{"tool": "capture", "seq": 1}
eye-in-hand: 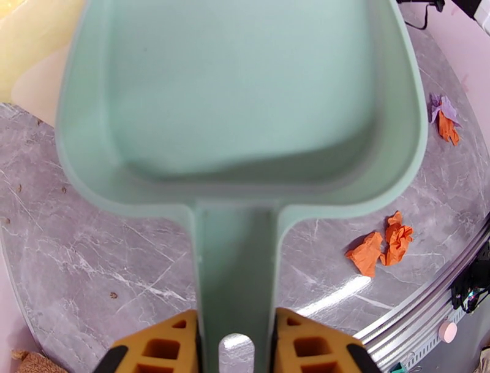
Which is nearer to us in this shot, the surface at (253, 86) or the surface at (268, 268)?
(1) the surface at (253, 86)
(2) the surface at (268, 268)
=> 2
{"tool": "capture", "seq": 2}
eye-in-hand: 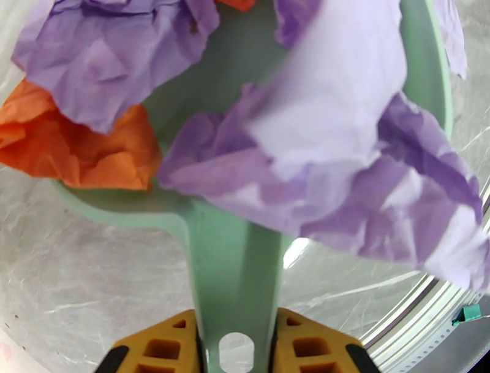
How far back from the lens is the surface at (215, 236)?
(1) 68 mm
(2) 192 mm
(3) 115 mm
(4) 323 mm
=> 1
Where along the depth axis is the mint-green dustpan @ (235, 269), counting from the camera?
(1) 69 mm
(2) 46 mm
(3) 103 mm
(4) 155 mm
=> 1
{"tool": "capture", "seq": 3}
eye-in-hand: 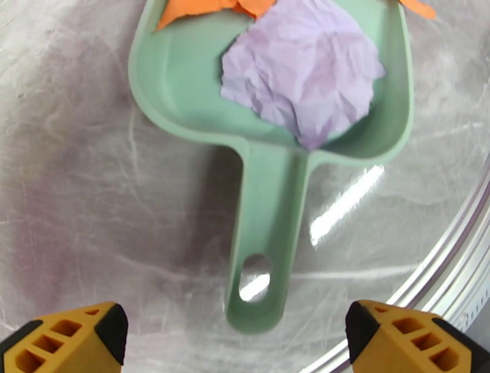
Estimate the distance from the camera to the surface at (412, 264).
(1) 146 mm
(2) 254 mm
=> 1
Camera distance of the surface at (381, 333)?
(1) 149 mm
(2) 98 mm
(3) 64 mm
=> 3
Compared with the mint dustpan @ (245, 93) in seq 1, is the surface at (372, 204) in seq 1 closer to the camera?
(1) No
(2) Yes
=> 2
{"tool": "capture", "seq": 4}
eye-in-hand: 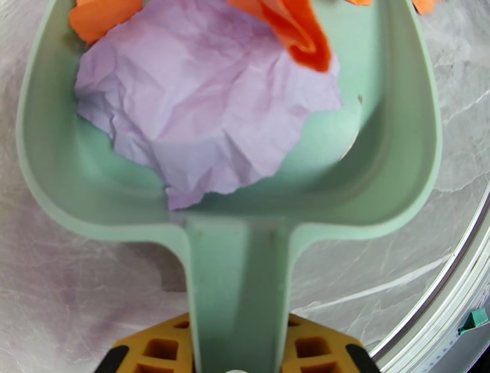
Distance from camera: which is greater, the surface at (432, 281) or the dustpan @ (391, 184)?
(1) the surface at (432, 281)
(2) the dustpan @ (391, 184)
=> 1
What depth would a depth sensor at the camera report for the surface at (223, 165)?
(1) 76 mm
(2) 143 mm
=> 1
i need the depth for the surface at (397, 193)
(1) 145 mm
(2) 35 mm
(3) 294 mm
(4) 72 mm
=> 4
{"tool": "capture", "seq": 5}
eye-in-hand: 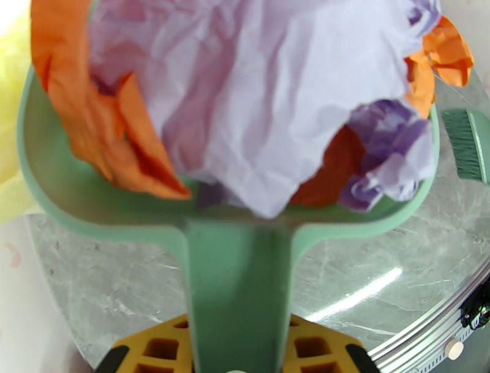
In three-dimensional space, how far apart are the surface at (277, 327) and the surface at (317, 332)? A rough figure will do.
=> 19 mm
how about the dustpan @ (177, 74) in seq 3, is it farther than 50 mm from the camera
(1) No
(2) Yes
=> 2
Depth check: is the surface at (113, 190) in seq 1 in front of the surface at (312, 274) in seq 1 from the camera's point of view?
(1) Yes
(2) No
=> 1
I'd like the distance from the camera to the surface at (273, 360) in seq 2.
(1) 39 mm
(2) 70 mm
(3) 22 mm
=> 2
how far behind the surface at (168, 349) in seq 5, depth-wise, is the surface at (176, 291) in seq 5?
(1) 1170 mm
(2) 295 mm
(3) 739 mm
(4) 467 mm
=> 2
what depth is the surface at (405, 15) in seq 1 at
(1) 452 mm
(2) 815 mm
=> 1
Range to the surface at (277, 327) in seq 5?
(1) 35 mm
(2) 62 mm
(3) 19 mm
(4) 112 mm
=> 2
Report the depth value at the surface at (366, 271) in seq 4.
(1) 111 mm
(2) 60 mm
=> 1
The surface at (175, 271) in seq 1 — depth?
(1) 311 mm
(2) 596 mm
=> 1
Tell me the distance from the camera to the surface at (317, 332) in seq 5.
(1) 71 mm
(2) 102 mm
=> 1
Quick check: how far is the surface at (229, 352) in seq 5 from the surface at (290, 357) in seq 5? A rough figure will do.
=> 17 mm
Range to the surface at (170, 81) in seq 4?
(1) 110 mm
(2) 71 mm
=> 2
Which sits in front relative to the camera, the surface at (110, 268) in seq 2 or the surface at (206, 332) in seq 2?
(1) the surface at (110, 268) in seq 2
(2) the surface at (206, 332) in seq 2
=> 2
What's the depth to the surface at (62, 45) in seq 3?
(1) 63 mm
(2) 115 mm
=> 2
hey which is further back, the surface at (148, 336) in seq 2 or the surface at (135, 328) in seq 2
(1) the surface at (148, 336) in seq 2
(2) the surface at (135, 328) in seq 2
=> 2
